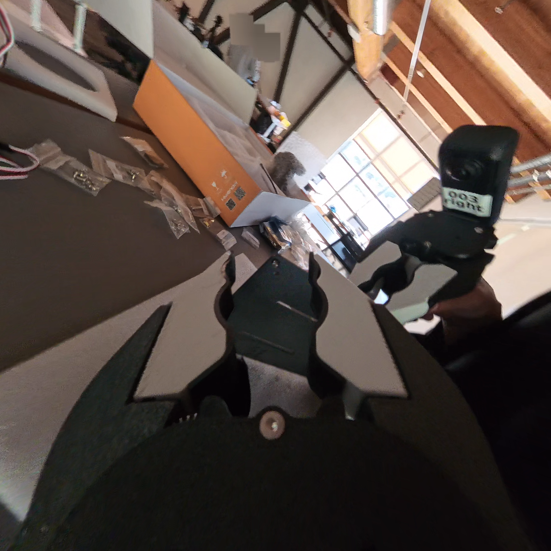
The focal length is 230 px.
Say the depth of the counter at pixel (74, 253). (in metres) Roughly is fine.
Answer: 0.19 metres.
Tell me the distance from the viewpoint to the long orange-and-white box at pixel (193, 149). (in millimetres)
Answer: 386 millimetres.
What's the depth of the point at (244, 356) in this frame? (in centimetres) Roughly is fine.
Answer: 25 centimetres.
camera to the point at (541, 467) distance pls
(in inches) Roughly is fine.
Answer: 6 inches.
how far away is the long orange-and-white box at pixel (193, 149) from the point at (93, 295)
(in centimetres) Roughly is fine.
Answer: 30 centimetres.
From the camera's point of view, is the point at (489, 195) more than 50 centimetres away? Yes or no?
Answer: No.
